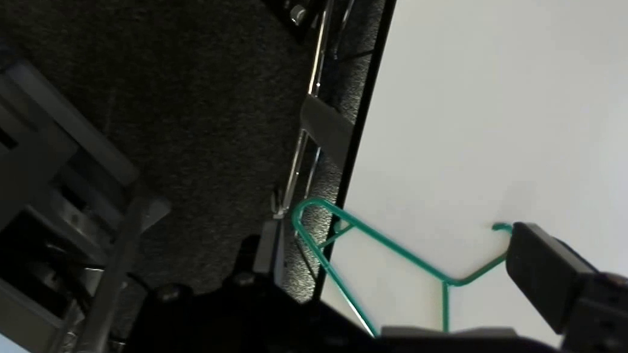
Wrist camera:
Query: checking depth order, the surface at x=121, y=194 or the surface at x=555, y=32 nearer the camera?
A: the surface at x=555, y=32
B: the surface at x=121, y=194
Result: A: the surface at x=555, y=32
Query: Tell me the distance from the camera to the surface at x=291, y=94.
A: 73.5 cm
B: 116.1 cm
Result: B: 116.1 cm
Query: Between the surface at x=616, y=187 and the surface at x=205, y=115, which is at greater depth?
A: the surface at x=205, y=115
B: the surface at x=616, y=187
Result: A: the surface at x=205, y=115
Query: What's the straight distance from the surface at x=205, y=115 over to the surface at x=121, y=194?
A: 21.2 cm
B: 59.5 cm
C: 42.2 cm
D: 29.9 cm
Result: D: 29.9 cm
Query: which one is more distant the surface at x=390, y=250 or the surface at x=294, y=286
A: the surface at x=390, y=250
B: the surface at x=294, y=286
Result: B: the surface at x=294, y=286
